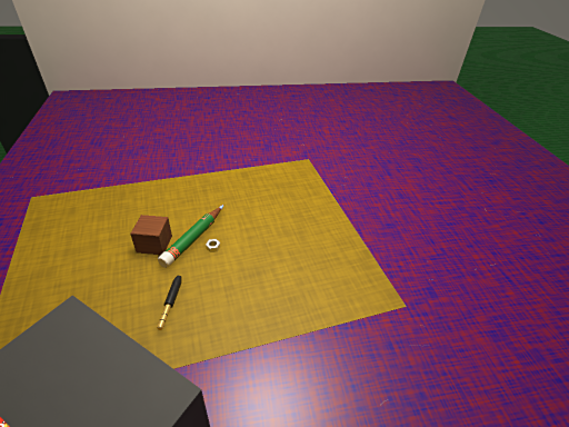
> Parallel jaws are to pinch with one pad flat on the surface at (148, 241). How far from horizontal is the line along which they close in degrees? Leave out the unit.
0
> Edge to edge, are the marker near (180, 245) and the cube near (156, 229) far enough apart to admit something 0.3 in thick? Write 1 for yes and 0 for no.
0
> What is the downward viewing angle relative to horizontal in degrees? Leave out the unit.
41
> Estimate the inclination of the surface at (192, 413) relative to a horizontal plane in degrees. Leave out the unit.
90
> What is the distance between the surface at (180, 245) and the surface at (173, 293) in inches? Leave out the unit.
2.8
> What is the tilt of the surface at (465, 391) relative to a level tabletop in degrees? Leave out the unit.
0
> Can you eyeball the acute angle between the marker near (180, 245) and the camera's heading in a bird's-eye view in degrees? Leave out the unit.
26
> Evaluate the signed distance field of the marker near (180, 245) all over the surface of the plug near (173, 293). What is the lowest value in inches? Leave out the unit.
0.8
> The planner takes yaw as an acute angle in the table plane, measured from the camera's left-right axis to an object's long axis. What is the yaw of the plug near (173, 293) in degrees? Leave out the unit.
86
